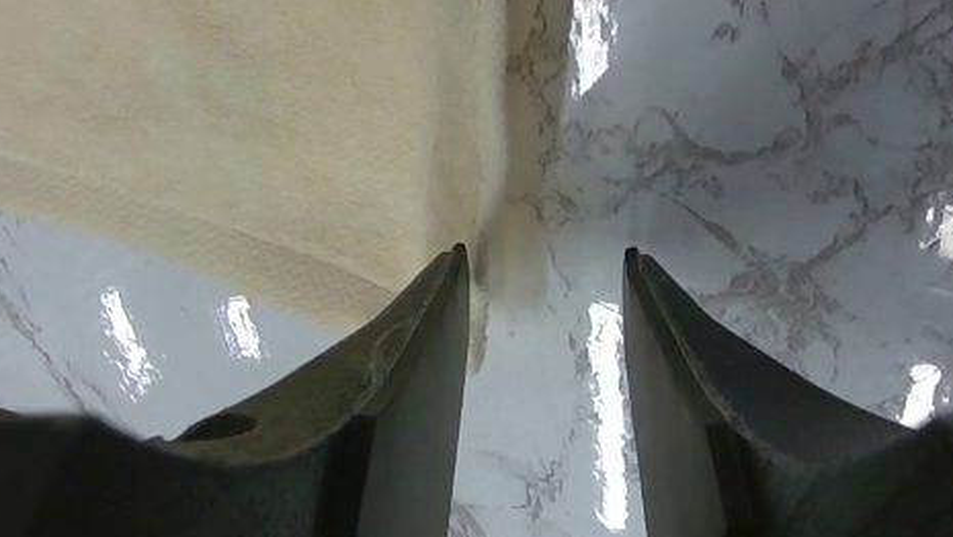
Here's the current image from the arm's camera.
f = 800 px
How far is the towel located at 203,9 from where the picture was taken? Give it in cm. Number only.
16.3
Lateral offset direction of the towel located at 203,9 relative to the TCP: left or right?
left
